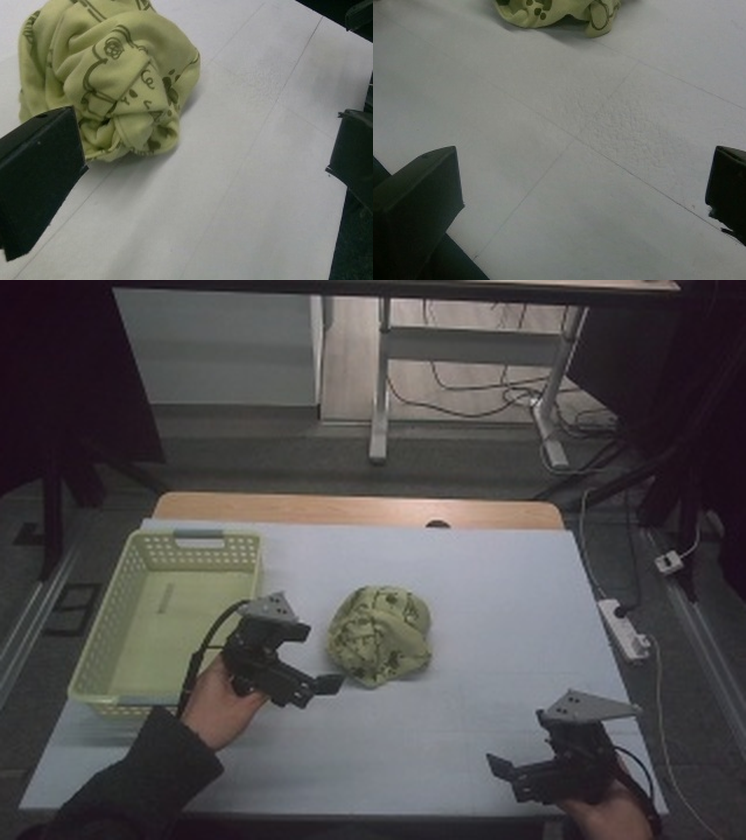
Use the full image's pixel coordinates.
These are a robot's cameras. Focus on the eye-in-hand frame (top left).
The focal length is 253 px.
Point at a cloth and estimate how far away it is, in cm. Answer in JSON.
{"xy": [112, 75], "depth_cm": 15.6}
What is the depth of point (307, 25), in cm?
40.3
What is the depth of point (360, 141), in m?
0.077
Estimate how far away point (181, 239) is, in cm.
19.6
